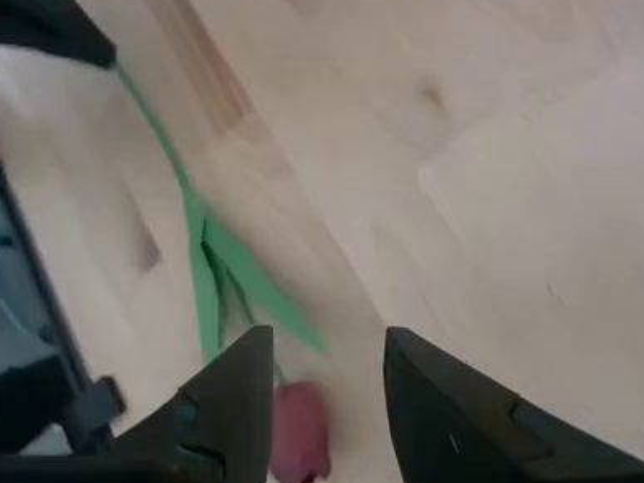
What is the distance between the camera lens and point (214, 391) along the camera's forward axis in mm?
72

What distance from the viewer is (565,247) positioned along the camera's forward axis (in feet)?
0.694

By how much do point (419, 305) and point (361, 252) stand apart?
35mm

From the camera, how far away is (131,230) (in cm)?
30.7

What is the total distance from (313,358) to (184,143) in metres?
0.137

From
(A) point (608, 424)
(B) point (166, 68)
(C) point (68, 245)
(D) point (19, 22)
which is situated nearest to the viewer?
(A) point (608, 424)

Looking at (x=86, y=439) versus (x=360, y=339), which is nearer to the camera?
(x=360, y=339)

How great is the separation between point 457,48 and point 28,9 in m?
0.206

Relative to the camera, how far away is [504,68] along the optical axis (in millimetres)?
223

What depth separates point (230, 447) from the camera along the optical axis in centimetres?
5.9

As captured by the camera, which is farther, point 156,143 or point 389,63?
point 156,143

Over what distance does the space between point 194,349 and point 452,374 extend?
22.5 centimetres

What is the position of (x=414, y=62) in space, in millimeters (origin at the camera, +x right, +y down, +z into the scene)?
(40, -78, 238)

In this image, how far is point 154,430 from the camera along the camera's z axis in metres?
0.061

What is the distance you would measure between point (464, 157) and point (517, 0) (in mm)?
65

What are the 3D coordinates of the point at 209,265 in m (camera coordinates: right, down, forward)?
(-0.061, 0.013, 0.282)

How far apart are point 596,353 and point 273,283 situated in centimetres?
14.1

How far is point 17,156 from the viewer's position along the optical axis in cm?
35.5

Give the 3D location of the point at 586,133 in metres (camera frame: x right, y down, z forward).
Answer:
(0.099, -0.041, 0.210)

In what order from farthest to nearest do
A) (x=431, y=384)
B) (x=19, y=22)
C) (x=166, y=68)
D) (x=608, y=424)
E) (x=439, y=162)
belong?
(x=166, y=68) → (x=19, y=22) → (x=439, y=162) → (x=608, y=424) → (x=431, y=384)

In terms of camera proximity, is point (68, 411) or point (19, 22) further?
point (68, 411)

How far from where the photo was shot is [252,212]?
0.272m

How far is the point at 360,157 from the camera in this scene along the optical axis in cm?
24.8
